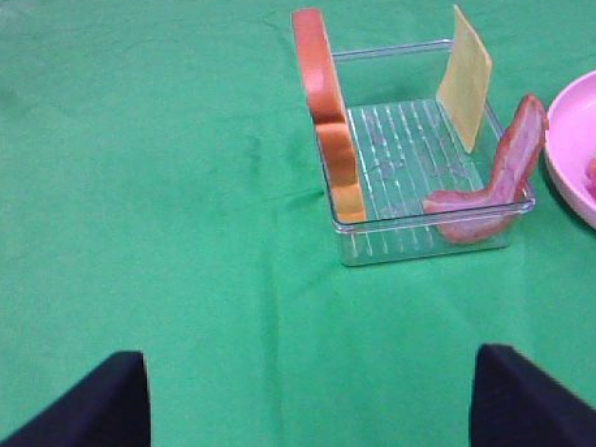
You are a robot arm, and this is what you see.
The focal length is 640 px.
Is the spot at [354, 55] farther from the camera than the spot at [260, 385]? Yes.
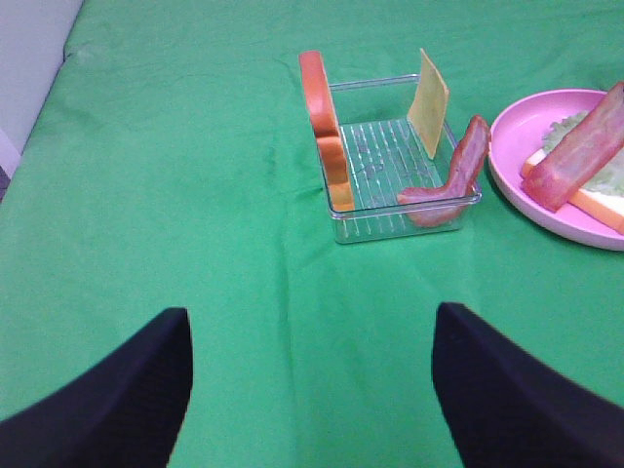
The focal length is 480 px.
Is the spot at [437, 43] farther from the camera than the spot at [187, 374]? Yes.
